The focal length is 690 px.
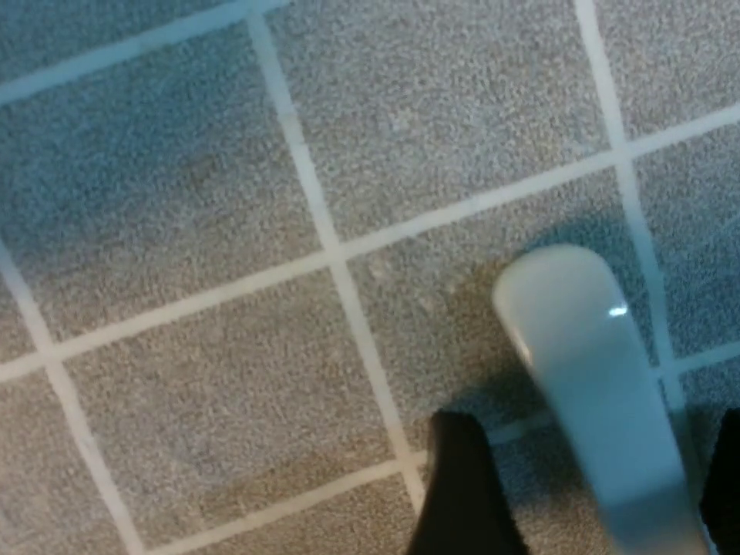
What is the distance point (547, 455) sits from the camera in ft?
0.36

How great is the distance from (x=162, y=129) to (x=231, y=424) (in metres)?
0.04

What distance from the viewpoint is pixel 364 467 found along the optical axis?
106mm

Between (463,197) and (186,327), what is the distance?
0.04 meters

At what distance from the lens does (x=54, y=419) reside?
97 mm

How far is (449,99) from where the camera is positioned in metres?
0.10

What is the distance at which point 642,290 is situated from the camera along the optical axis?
0.11 metres

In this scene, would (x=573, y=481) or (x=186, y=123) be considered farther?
(x=573, y=481)

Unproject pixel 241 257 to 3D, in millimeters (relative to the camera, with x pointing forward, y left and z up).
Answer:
(96, 18, 3)

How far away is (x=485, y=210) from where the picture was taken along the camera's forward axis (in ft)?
0.33

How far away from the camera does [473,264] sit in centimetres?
10.1

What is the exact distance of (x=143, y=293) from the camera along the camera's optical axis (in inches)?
3.75

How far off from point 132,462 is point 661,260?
0.273 ft

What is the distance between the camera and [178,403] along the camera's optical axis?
0.10m

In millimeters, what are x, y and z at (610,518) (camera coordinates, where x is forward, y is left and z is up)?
(106, -36, -36)

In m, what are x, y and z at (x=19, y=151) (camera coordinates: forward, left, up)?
(0.089, 0.045, 0.016)

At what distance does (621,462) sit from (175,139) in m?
0.08
